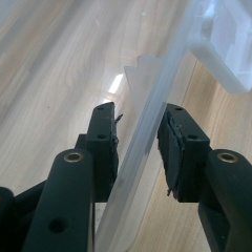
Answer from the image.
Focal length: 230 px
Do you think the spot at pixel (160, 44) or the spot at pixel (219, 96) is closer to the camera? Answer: the spot at pixel (219, 96)
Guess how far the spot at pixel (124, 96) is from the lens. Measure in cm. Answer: about 20.5 cm
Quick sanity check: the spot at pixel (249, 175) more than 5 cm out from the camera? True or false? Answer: true
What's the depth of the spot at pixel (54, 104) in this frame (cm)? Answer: about 21.4 cm
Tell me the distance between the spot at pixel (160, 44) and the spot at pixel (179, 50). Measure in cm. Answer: about 13.3 cm
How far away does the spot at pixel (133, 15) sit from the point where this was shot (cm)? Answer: about 25.0 cm
